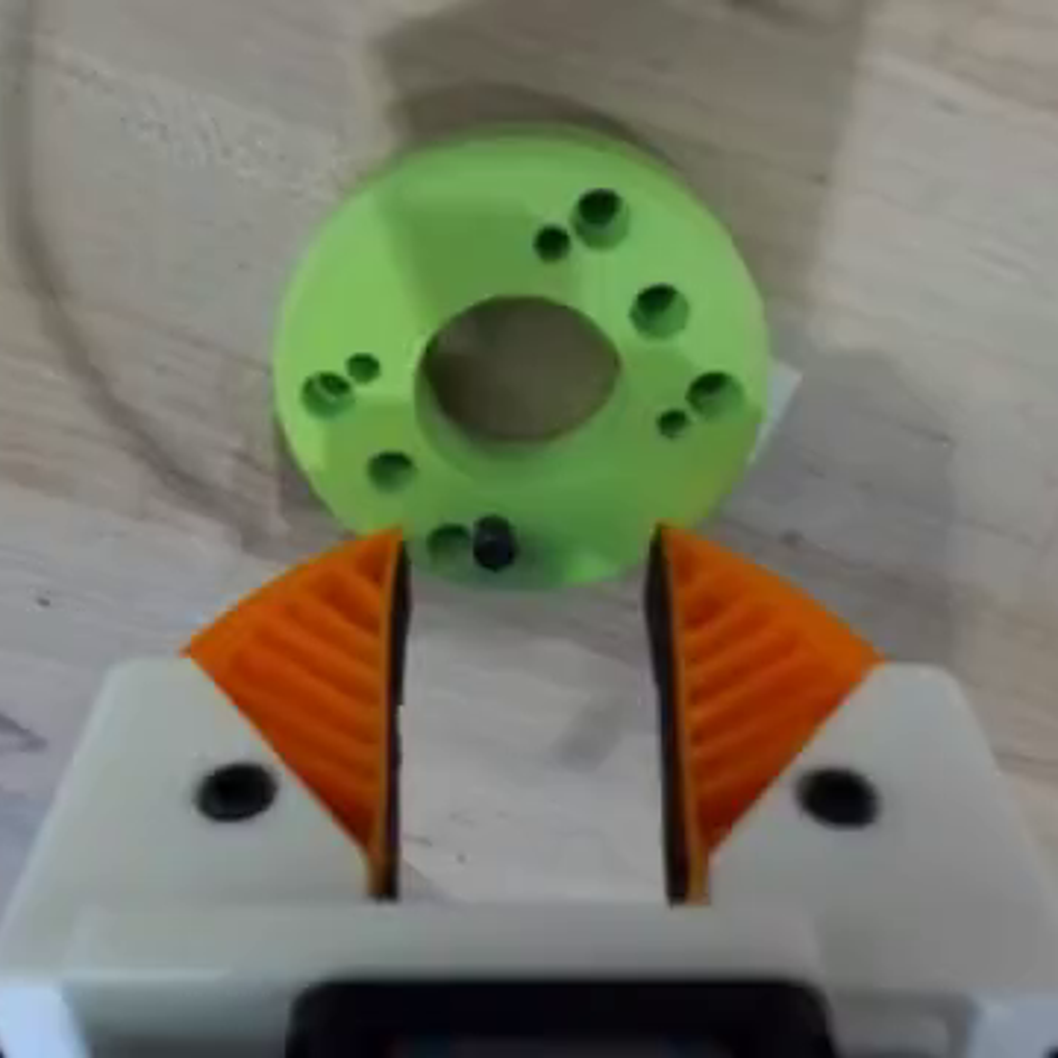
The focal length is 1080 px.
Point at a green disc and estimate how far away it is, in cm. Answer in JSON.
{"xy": [527, 210], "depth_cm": 17.5}
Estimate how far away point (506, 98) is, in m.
0.19
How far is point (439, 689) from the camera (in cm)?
25.4
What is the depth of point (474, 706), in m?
0.26
